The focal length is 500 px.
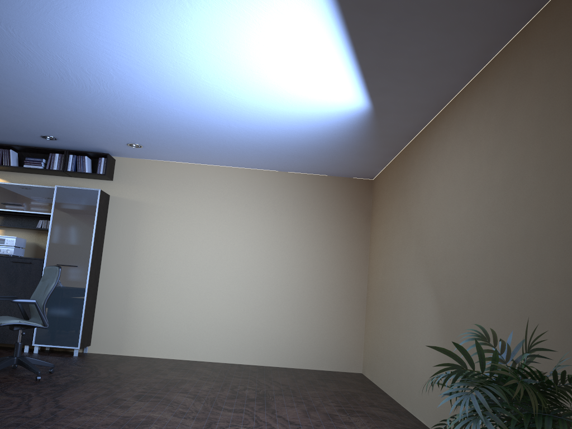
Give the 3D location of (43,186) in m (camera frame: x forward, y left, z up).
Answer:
(7.35, 3.60, 0.60)

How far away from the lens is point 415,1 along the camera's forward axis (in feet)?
10.4

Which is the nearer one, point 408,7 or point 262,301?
point 408,7

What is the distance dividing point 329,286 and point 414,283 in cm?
251

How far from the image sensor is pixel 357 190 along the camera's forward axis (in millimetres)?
7911

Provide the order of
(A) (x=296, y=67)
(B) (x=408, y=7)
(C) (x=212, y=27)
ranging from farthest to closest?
(A) (x=296, y=67) → (C) (x=212, y=27) → (B) (x=408, y=7)

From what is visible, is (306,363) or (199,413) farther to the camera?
(306,363)

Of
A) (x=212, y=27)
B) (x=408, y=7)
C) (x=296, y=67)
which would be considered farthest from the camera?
(x=296, y=67)

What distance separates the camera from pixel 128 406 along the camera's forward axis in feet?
14.5

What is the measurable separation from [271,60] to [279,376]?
13.8 feet

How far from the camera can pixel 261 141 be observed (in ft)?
21.0

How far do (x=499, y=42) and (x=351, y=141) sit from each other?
265cm

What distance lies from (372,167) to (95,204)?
4.08m

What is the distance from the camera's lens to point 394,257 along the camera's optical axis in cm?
622

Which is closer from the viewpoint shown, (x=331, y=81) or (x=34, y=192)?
(x=331, y=81)

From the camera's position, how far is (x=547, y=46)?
3.05 m

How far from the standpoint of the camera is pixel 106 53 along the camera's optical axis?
4.27 m

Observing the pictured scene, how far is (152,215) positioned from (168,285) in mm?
1113

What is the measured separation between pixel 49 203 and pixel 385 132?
4.97 meters

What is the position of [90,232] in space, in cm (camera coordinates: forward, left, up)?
(717, 283, -7)

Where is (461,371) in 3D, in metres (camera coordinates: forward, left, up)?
(1.69, -0.60, -0.49)

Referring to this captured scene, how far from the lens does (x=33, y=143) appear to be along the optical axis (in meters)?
7.39

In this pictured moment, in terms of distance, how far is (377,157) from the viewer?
22.0ft
